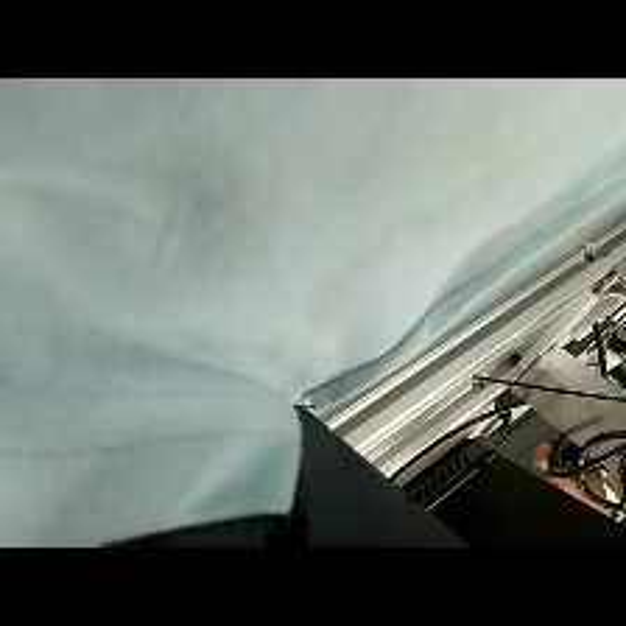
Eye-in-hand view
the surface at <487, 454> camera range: 48.2cm
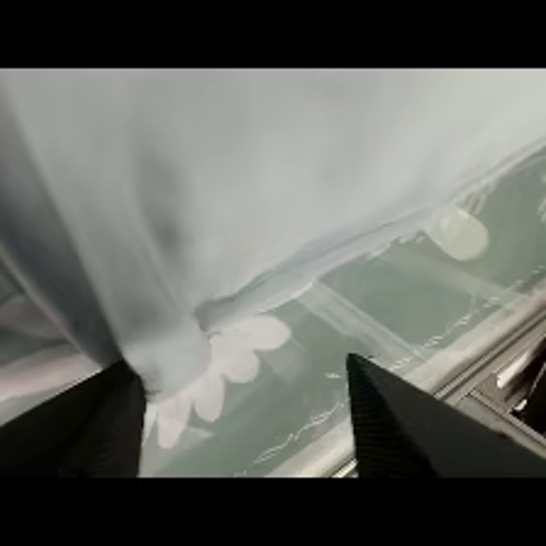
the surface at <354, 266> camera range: 23.7cm
